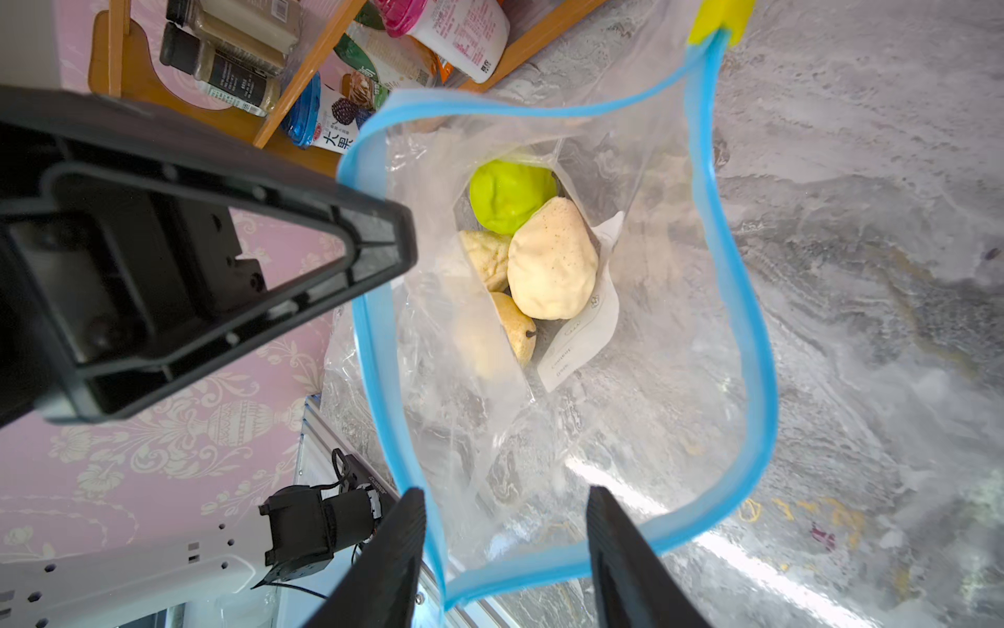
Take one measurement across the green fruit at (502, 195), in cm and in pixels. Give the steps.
Physical size ≈ 6.3 cm
Edge pixels: (476, 219), (535, 165)
Apparent size = √((535 − 476)² + (219 − 165)²) = 80 px
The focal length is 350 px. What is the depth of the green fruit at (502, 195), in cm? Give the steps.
Depth = focal length × physical size ÷ apparent size = 350 × 6.3 ÷ 80 = 27.6 cm
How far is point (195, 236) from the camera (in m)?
0.095
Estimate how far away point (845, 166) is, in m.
0.200
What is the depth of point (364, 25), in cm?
37.1
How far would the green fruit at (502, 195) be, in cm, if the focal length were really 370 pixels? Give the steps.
Depth = focal length × physical size ÷ apparent size = 370 × 6.3 ÷ 80 = 29.1 cm
